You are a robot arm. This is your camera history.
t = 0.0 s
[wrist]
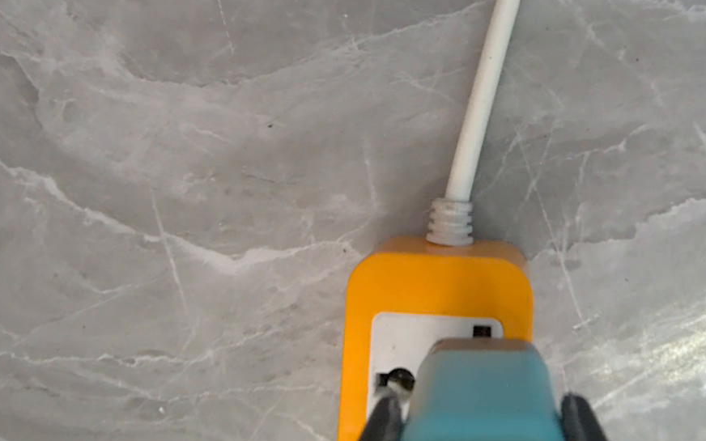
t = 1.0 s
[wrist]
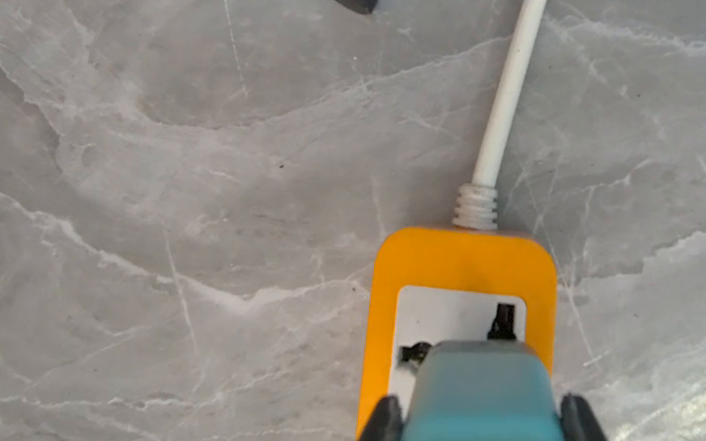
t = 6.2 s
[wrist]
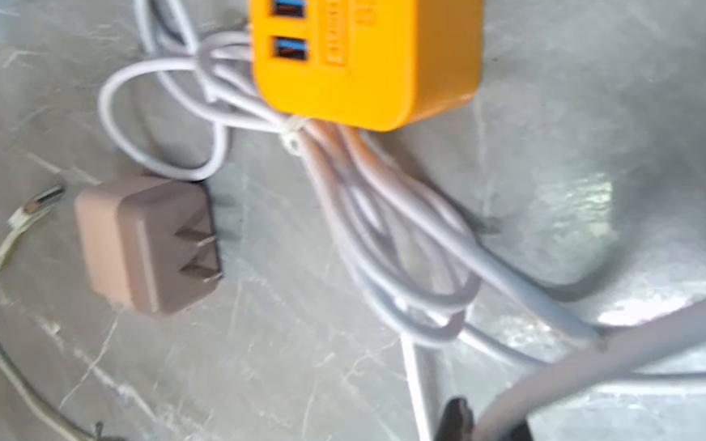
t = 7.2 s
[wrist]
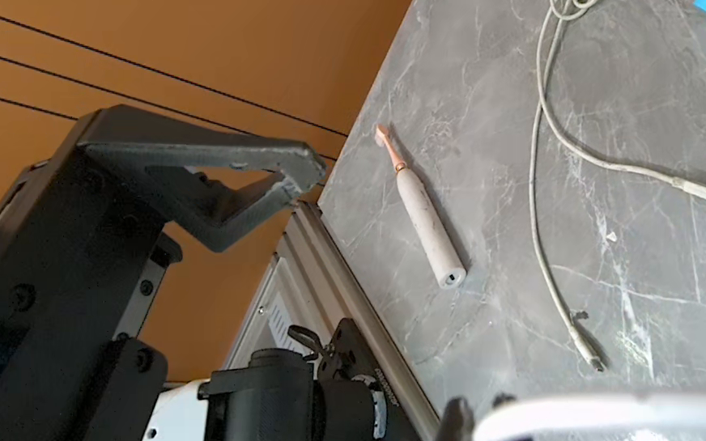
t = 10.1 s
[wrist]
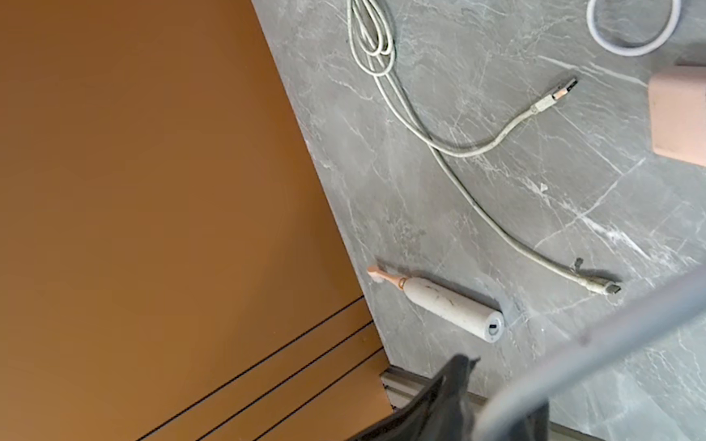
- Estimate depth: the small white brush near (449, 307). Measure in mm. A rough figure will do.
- 515 mm
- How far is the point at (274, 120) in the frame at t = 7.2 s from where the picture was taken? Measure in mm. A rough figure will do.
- 716 mm
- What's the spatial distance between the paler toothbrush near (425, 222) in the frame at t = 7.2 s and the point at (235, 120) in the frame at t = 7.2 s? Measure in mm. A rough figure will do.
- 307 mm
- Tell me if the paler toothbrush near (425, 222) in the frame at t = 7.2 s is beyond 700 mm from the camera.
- No
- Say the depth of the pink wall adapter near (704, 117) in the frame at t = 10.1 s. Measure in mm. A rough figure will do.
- 217 mm
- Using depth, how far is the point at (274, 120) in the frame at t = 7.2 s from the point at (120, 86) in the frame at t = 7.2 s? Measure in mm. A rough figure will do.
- 164 mm
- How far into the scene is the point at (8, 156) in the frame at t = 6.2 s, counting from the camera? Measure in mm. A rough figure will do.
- 329 mm
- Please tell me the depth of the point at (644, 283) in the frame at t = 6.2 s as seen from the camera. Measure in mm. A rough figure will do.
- 125 mm
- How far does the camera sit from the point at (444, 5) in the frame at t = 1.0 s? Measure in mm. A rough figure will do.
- 175 mm
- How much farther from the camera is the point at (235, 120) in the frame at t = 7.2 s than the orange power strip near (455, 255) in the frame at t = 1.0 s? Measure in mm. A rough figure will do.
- 555 mm
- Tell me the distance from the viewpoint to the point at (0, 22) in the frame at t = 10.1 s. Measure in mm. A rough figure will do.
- 657 mm
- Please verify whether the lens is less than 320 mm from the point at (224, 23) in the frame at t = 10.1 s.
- No
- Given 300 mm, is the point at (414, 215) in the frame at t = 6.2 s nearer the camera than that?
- Yes
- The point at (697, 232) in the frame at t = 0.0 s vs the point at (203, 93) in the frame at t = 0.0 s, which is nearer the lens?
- The point at (697, 232) in the frame at t = 0.0 s
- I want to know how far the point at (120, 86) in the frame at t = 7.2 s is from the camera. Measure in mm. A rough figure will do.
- 646 mm
